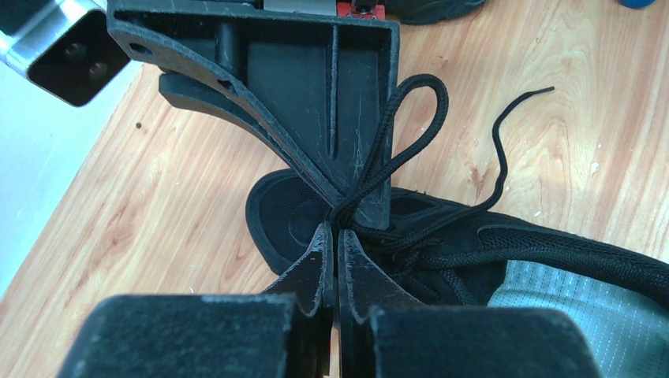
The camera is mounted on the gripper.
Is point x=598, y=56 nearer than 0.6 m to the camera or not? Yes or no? yes
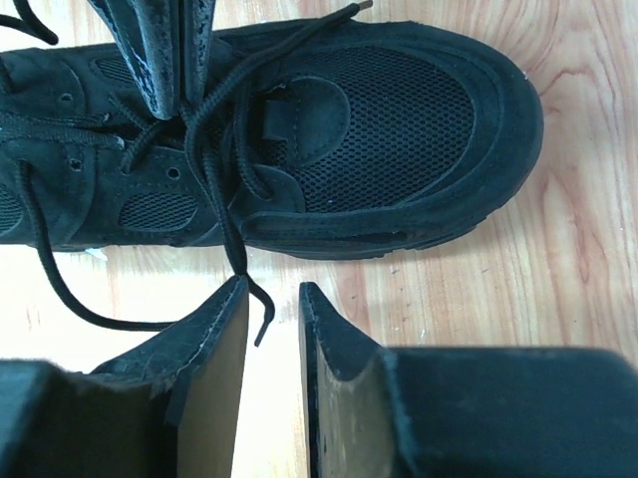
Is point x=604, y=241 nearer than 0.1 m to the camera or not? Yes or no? no
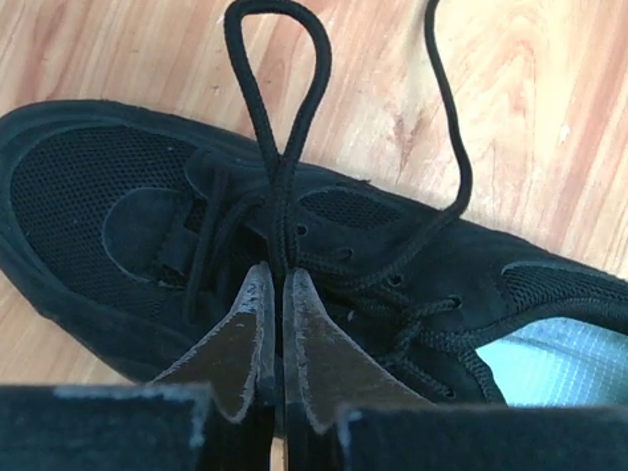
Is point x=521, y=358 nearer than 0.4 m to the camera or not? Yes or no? yes
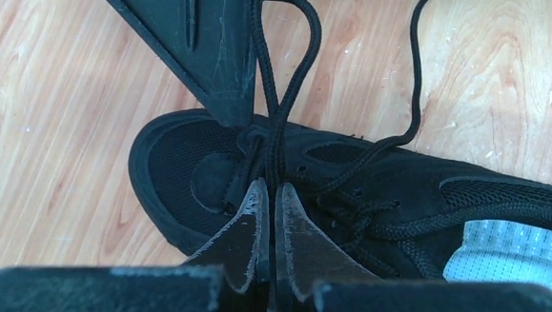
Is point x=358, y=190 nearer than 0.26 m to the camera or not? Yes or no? yes
